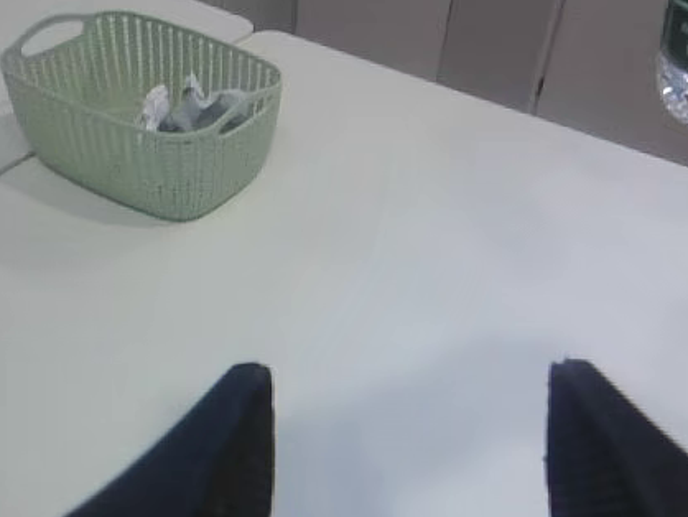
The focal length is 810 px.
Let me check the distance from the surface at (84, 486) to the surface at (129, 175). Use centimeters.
25.4
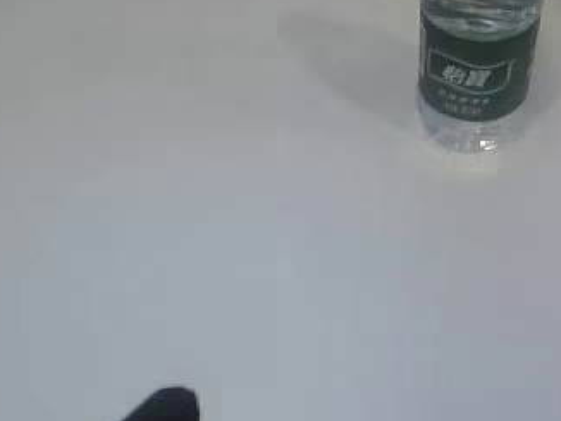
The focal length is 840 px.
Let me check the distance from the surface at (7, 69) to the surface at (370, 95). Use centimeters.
21.4
